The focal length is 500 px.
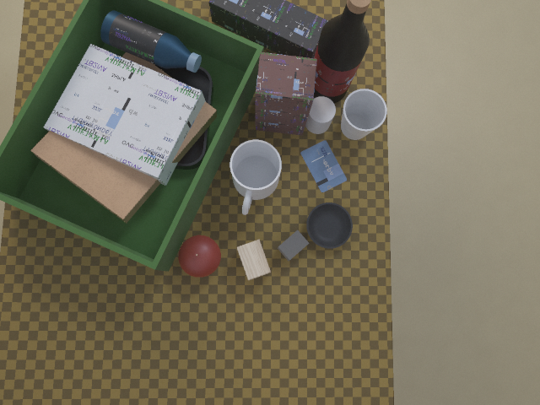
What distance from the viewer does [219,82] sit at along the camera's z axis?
944 mm

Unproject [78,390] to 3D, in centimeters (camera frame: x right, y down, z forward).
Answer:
(-32.1, 31.4, 85.6)

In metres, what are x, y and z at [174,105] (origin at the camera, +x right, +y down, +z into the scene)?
(-0.157, -0.159, 0.835)

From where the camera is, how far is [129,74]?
84.8 cm

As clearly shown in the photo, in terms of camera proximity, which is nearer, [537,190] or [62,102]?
[62,102]

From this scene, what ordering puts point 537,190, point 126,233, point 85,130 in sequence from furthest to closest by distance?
point 537,190, point 126,233, point 85,130

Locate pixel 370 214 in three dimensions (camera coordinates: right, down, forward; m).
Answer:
(0.185, 0.022, 0.916)

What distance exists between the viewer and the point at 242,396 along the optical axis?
0.86 metres

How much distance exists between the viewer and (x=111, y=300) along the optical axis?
88.0cm

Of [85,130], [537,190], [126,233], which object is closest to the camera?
[85,130]

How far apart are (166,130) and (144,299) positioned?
11.64 inches

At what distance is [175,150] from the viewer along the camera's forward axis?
83.6cm

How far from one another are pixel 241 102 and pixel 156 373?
482mm

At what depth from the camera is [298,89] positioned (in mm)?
756

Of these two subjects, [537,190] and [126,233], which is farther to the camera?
[537,190]

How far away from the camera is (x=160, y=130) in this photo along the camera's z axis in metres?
0.83

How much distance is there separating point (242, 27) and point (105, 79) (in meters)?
0.27

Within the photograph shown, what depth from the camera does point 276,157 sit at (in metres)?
0.85

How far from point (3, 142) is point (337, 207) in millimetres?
553

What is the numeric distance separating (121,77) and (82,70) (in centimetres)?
6.8

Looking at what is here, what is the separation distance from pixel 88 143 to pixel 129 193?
104 millimetres

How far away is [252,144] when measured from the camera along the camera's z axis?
847mm
